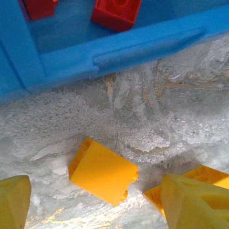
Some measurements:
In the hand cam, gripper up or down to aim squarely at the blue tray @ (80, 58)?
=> up
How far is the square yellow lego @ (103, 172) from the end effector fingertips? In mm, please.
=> 35
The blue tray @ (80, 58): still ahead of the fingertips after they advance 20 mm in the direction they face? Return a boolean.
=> true
